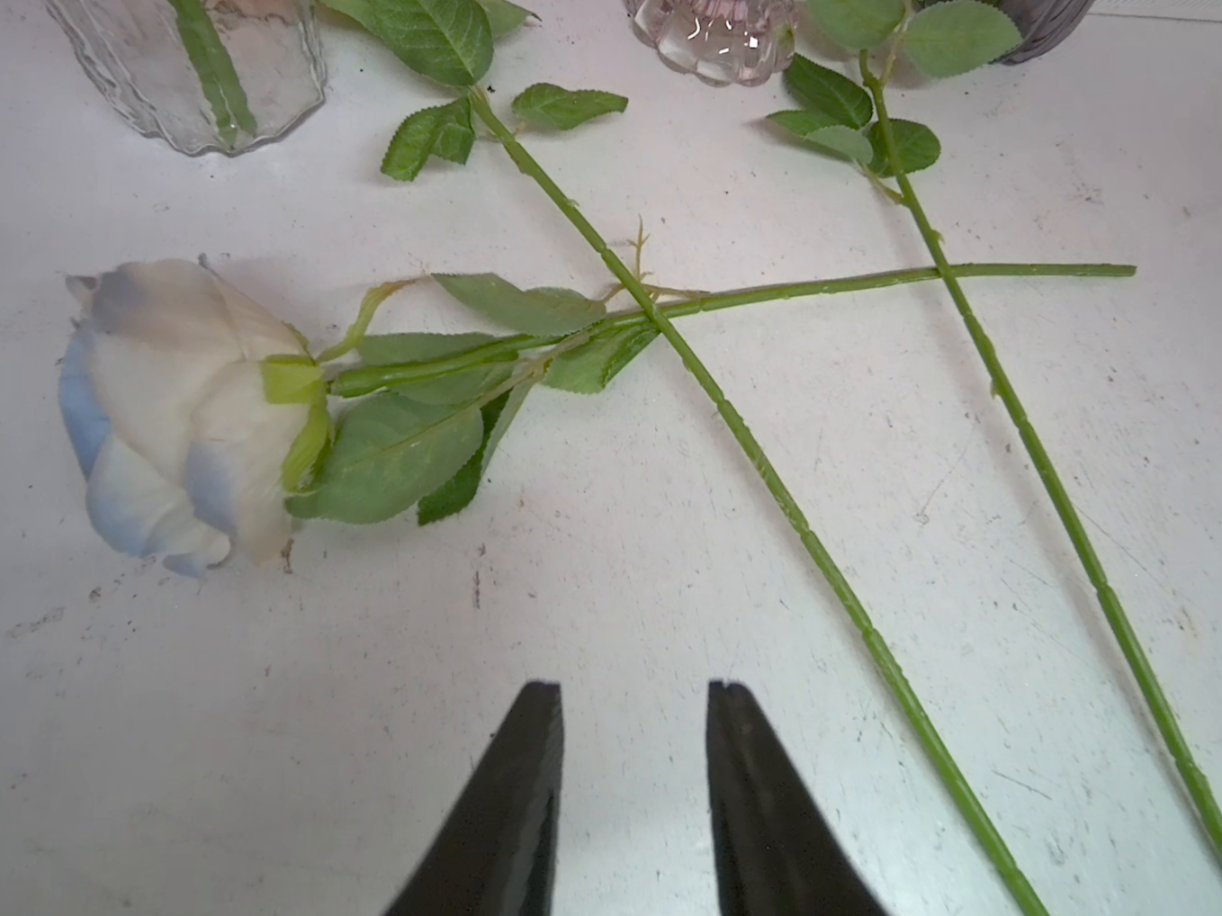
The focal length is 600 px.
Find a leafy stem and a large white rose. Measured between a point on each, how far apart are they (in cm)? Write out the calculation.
Leafy stem: at (1145, 683), depth: about 21.2 cm
Large white rose: at (180, 435), depth: about 13.4 cm
Difference in the image plane: about 29.5 cm
Depth difference = 21.2 - 13.4 = 7.8 cm
Total distance = sqrt(difference in the image plane^2 + depth difference^2) = sqrt(29.5^2 + 7.8^2) = 30.5 cm
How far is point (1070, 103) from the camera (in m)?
0.35
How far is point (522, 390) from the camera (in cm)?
19.7
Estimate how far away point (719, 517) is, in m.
0.21
